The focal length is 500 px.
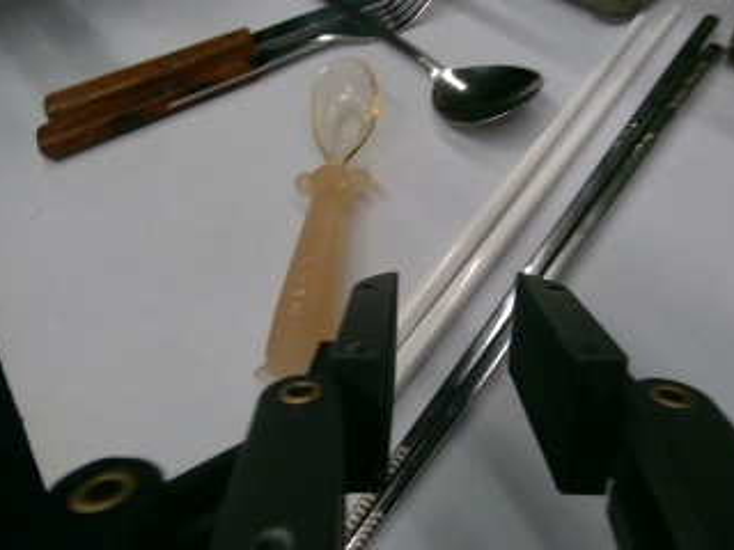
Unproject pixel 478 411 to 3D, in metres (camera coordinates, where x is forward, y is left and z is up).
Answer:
(0.131, -0.030, -0.036)

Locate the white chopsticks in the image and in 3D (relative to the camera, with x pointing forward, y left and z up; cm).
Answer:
(528, 184), at (16.8, -5.6, 3.1)

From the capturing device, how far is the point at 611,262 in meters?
0.144

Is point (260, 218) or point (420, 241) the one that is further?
point (260, 218)

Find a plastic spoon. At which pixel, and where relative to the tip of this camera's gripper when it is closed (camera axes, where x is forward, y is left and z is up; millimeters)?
(322, 230), offset (51, 32, 21)

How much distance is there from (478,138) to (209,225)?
104 millimetres

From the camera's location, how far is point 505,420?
0.419ft

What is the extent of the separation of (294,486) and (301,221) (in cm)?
13.3

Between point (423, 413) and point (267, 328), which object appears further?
point (267, 328)

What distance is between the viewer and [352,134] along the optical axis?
7.55 inches

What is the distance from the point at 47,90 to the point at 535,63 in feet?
0.790

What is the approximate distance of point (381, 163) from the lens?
0.611 feet

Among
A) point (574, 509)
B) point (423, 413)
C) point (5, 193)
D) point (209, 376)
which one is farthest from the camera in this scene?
point (5, 193)

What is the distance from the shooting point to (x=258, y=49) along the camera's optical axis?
0.770 ft

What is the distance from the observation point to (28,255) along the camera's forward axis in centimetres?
20.2

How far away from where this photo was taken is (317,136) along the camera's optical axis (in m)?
0.196

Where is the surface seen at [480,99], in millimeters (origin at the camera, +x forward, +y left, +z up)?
(173, -40, 62)

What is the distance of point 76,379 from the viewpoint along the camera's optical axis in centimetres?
16.5
